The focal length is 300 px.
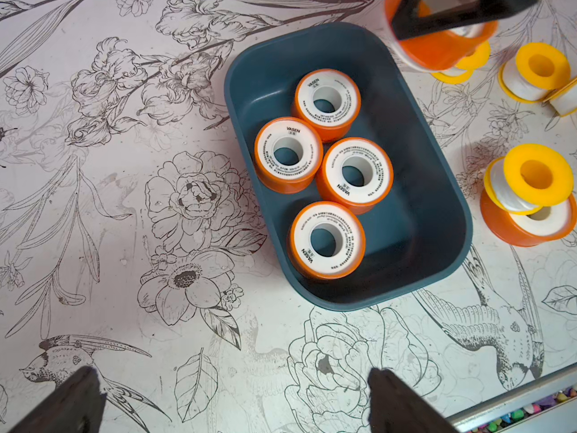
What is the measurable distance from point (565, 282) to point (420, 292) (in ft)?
0.469

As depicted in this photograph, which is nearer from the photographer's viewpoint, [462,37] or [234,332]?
[462,37]

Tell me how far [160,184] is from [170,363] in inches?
6.72

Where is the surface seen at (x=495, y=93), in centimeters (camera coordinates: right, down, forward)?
(23.5, -13.4, 39.9)

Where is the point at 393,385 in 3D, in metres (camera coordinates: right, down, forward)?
(0.029, 0.046, 0.095)

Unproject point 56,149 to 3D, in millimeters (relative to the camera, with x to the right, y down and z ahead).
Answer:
(-265, -72, 305)

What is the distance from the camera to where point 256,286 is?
30.2 centimetres

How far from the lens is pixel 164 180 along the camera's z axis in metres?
0.315

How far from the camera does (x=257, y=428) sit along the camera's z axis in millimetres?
271

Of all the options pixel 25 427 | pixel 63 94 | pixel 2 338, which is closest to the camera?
pixel 25 427

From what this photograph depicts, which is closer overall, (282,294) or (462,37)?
(462,37)

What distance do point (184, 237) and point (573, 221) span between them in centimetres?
37.3

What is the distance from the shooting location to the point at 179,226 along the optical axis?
305 millimetres

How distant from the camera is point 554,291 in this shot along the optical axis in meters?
0.346

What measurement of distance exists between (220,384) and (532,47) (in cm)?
47.1

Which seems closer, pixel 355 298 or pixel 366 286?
pixel 355 298

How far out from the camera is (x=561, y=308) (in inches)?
13.47

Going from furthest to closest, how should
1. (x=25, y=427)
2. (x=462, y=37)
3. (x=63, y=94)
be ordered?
(x=63, y=94)
(x=462, y=37)
(x=25, y=427)

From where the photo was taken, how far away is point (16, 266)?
10.58 inches

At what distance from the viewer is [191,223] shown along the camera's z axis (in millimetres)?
307

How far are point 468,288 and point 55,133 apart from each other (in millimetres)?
471

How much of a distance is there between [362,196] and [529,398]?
8.78 inches

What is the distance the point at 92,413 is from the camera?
0.254 feet
